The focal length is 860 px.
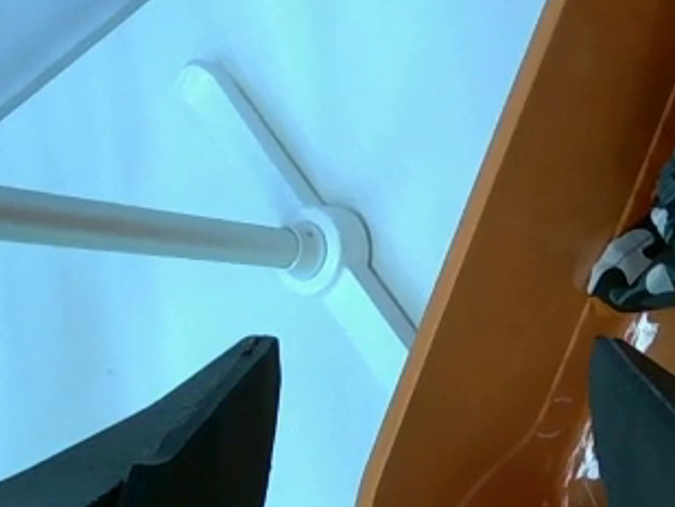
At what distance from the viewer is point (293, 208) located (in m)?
0.558

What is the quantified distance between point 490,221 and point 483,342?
5.2 centimetres

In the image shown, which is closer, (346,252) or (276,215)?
(346,252)

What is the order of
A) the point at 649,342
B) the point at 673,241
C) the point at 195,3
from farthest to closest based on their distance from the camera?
1. the point at 195,3
2. the point at 649,342
3. the point at 673,241

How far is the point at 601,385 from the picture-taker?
138mm

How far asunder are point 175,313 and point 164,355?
0.031m

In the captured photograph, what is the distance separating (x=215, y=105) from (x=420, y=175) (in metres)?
0.175

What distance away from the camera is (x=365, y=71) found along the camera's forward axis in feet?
1.844

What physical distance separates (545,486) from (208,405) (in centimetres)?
33.1

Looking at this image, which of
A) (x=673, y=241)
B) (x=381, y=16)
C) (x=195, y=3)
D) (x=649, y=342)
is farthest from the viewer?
(x=195, y=3)

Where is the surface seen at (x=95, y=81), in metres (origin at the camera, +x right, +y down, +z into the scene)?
(-0.202, -0.145, 0.747)

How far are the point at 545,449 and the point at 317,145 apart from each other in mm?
268

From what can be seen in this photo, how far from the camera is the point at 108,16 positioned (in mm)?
757

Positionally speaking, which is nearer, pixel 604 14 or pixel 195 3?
pixel 604 14

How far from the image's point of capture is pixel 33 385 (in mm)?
740

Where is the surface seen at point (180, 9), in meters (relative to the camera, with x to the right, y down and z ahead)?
(-0.122, -0.192, 0.690)

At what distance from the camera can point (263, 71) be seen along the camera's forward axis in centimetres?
62.1

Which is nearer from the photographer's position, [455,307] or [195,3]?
[455,307]

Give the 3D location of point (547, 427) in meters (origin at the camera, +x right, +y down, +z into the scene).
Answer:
(0.099, 0.082, 0.395)

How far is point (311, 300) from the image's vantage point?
0.563 meters

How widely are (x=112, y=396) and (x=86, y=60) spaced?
28.9 centimetres

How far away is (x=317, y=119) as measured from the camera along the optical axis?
58.3 centimetres

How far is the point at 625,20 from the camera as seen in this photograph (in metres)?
0.317
